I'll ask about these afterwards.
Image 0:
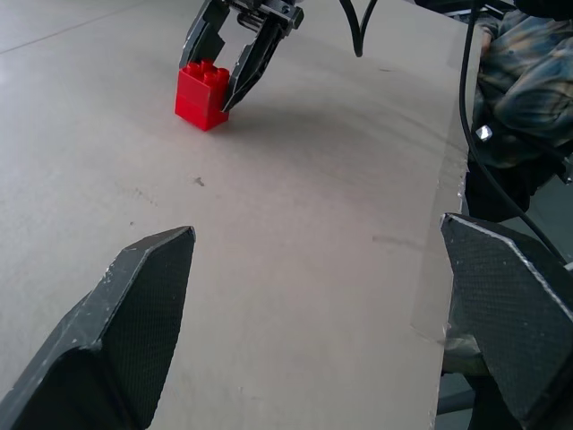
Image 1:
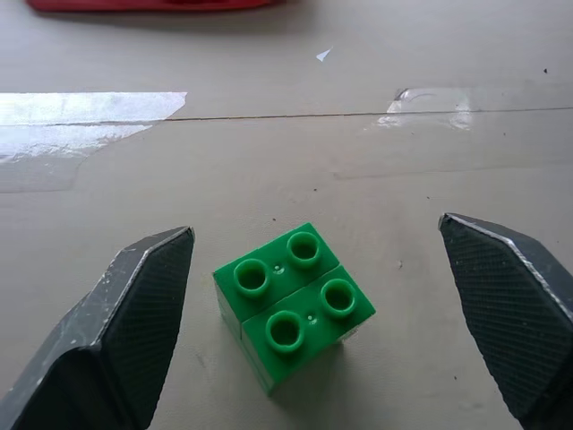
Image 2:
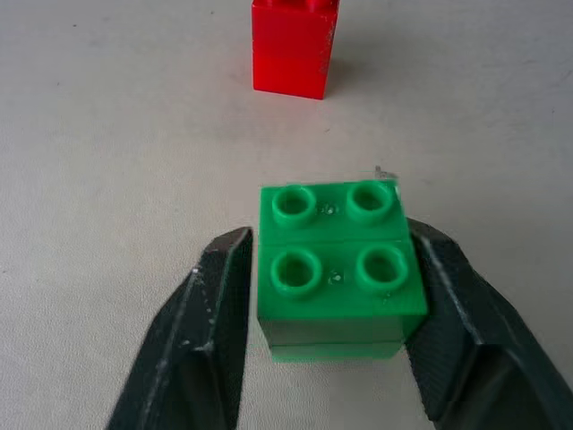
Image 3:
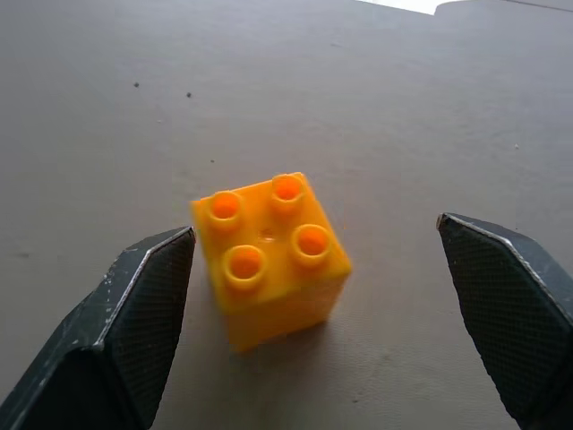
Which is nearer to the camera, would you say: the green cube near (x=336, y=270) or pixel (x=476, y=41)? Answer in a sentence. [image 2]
Pretty sure it's the green cube near (x=336, y=270).

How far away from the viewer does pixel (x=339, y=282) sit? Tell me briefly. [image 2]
7.4 cm or so.

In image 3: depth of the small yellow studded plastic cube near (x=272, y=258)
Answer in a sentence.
It's about 9.2 cm away.

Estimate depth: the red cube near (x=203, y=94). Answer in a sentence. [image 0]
It's 25.7 cm away.

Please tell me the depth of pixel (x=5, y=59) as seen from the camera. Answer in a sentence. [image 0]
Pixel (x=5, y=59) sits about 28.7 cm away.

